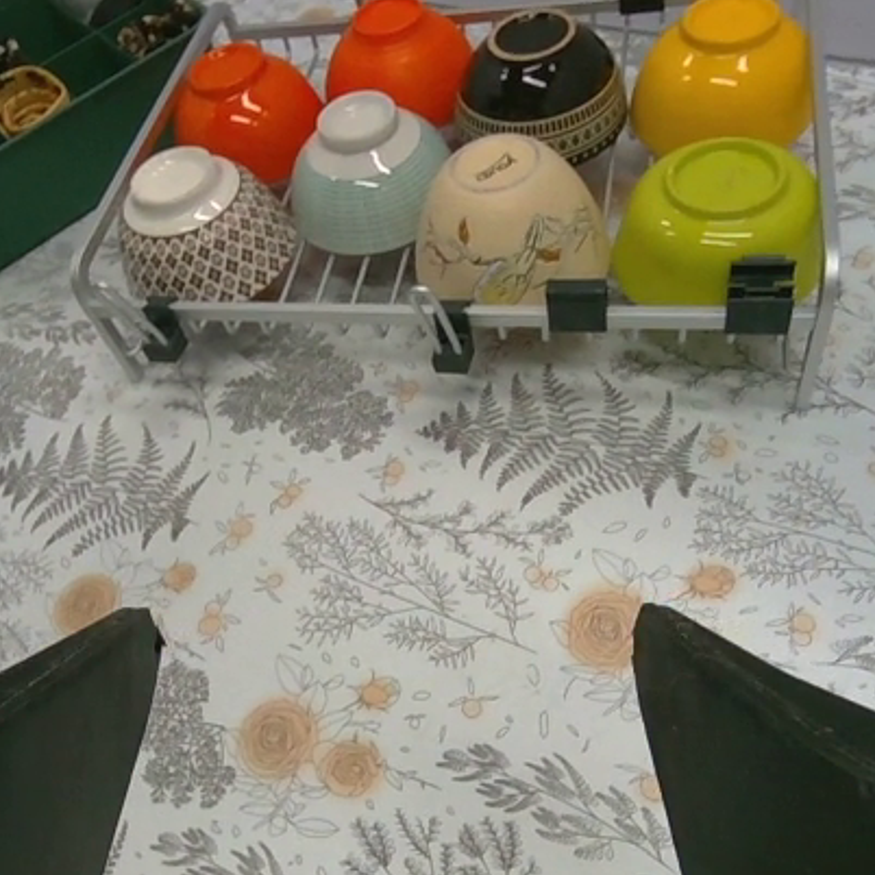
would 4.8in of forward travel leave the gripper short of the floral cloth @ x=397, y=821
A. No B. Yes
A

